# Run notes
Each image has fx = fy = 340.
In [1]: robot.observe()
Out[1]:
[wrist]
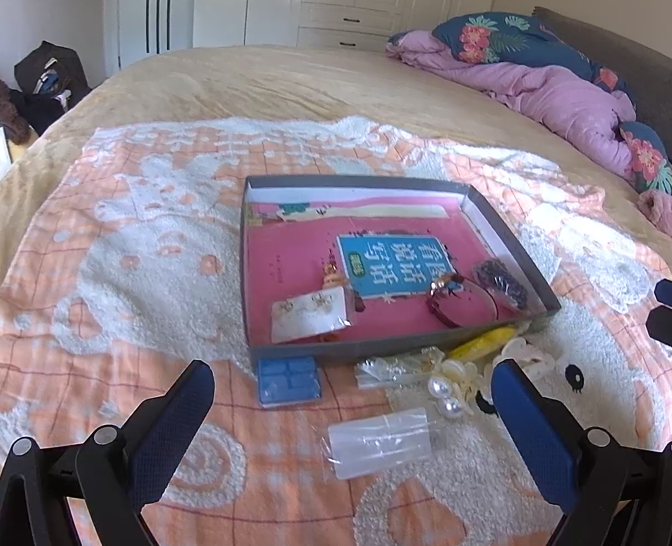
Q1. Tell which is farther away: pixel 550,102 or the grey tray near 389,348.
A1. pixel 550,102

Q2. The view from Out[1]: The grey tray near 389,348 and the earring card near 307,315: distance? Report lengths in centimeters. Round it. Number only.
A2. 7

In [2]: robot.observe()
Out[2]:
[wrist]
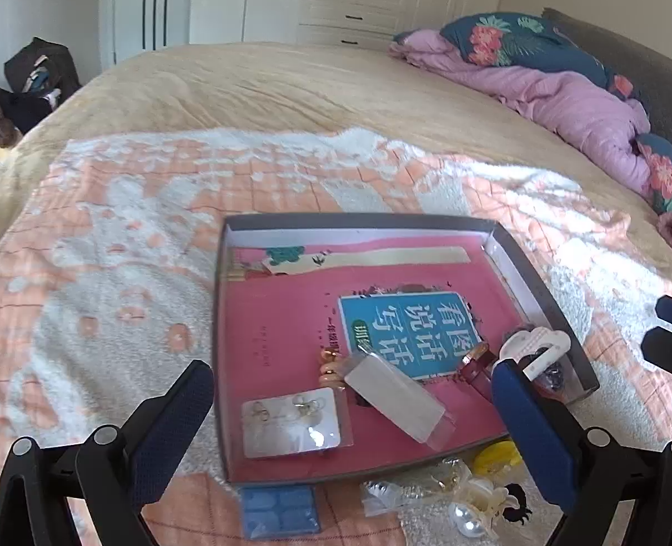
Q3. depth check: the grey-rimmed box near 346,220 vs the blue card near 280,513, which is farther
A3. grey-rimmed box

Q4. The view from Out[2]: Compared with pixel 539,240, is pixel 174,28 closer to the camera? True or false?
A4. false

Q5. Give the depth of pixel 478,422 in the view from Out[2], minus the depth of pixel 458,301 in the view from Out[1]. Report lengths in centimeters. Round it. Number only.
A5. -10

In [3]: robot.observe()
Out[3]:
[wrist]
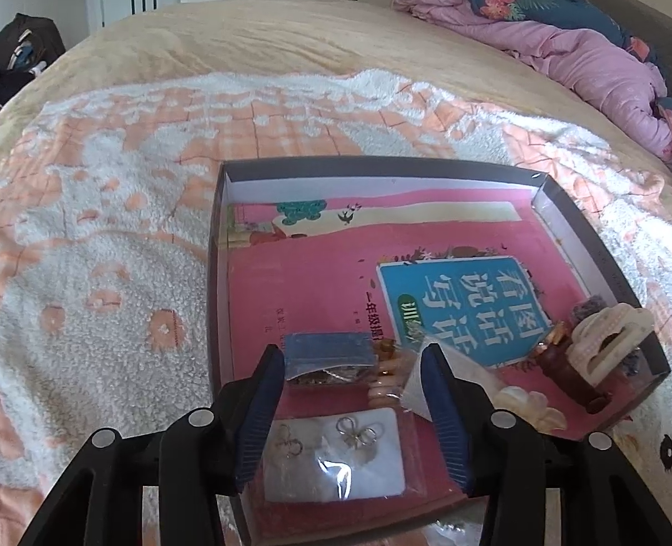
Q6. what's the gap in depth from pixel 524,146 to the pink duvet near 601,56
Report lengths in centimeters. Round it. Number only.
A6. 31

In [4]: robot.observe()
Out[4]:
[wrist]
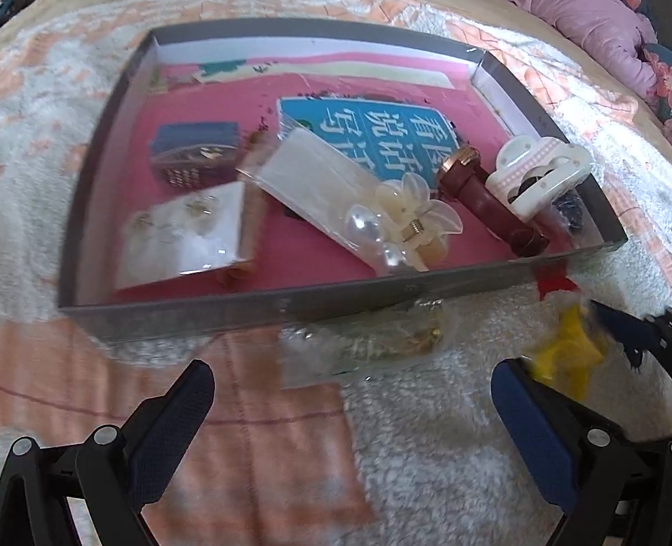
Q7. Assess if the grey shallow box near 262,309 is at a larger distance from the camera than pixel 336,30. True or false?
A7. false

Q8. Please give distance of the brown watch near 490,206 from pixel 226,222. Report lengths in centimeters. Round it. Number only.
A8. 12

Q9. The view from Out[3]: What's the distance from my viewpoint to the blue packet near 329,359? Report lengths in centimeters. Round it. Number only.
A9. 15

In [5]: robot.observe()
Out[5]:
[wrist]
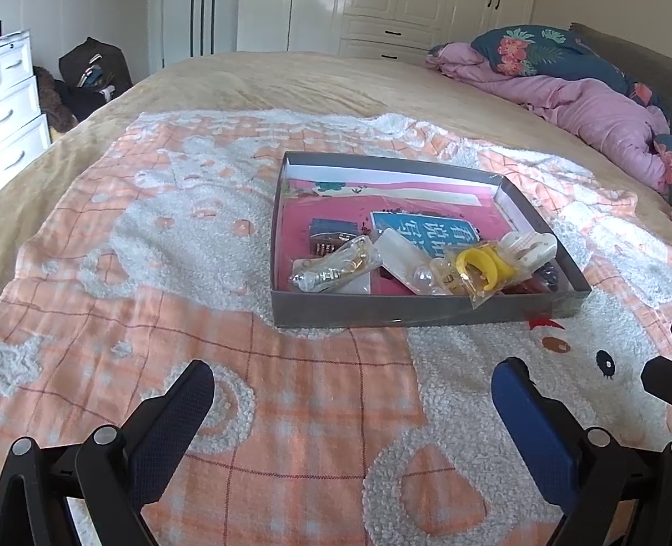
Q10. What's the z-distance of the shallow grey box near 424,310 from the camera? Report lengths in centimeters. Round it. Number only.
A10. 25

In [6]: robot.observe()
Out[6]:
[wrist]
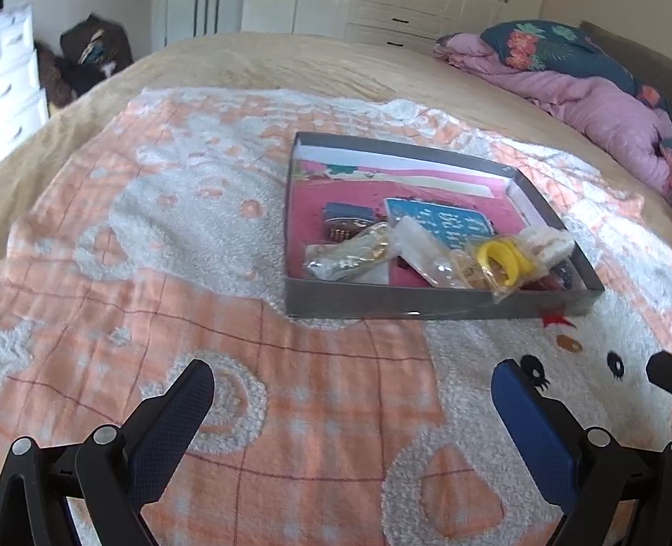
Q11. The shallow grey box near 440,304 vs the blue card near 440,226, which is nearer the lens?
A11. shallow grey box

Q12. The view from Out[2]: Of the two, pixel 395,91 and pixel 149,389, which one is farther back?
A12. pixel 395,91

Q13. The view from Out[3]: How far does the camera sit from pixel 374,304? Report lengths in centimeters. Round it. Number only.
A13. 21

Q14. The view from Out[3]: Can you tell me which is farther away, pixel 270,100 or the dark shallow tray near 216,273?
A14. pixel 270,100

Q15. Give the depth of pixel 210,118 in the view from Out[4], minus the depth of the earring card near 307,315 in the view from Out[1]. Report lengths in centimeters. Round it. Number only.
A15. -8

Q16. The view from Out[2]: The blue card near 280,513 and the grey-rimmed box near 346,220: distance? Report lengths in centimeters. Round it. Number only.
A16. 26

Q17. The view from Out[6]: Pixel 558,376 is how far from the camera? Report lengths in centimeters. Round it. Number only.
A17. 22

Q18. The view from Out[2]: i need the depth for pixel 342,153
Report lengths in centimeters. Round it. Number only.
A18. 49

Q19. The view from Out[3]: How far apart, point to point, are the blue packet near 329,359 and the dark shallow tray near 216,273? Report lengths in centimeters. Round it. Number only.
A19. 8

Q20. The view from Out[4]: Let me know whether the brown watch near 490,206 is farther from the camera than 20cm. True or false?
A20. false

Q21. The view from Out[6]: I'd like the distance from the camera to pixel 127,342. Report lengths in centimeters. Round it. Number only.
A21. 19

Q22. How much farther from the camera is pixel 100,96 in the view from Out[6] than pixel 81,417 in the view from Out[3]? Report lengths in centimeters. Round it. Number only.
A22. 39

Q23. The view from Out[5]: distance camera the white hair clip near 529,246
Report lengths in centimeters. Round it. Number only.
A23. 29

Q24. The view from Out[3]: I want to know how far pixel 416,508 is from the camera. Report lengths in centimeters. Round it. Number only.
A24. 13

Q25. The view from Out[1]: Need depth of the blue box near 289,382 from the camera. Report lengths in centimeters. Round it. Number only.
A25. 22

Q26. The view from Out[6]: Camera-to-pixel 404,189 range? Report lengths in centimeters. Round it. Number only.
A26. 37

